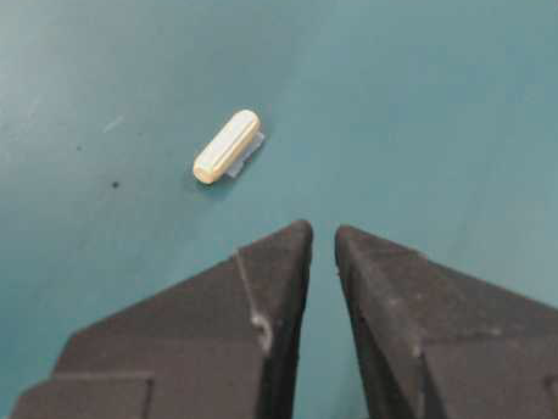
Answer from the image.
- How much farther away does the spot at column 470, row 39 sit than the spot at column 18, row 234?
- 7.2 cm
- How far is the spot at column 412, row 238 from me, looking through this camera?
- 22.6 cm
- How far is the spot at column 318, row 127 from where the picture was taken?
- 24.1 cm
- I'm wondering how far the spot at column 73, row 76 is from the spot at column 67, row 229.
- 5.2 cm
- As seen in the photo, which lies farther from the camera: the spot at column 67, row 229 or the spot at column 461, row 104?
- the spot at column 461, row 104
